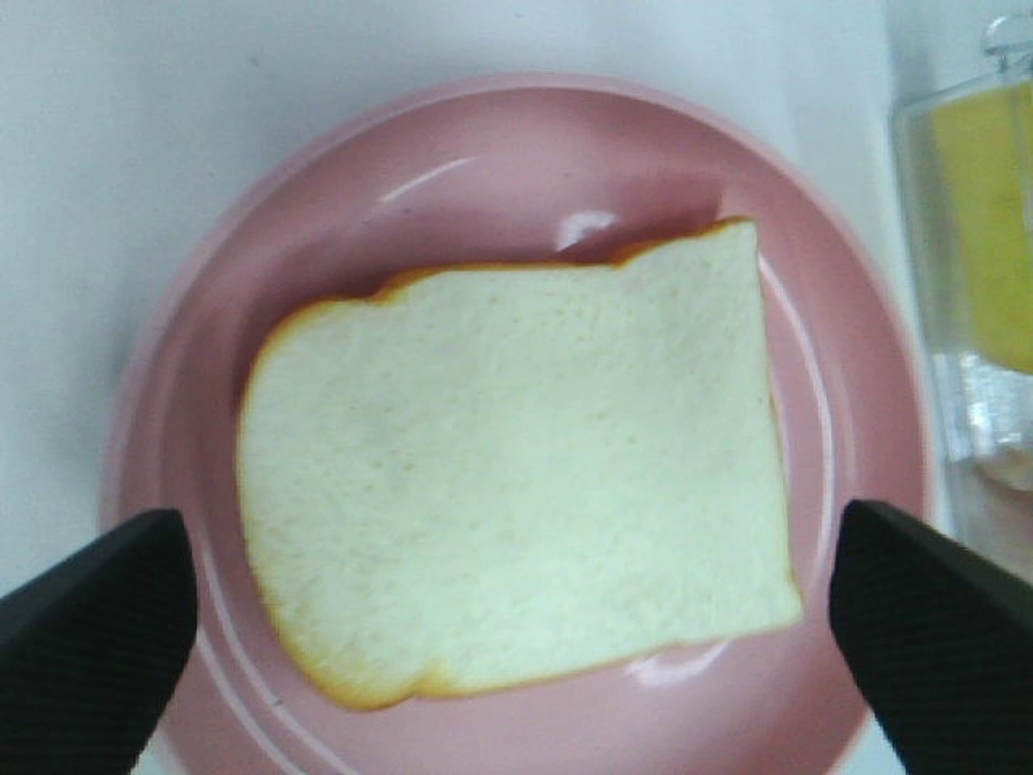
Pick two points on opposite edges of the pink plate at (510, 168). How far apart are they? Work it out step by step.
True span ≈ 20.1 cm
Opposite edges: (117, 425), (919, 425)
Span in the image = 919 - 117 = 802 px
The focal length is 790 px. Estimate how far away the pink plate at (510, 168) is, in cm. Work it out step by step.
Distance = focal length · true span / span in the image = 790 · 20.1 / 802 = 19.8 cm
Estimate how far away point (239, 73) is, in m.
0.181
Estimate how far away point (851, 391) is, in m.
0.226
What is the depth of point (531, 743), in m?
0.215
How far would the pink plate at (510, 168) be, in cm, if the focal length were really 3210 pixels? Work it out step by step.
Distance = focal length · true span / span in the image = 3210 · 20.1 / 802 = 80.5 cm
